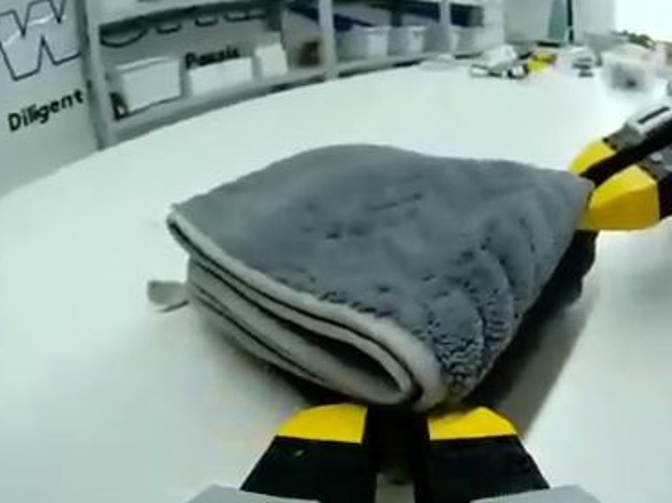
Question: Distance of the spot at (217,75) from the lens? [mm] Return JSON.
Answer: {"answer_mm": 2100}

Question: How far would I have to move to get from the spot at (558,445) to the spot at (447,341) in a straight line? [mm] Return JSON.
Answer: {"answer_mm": 71}

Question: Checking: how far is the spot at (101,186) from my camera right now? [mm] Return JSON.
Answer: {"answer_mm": 504}

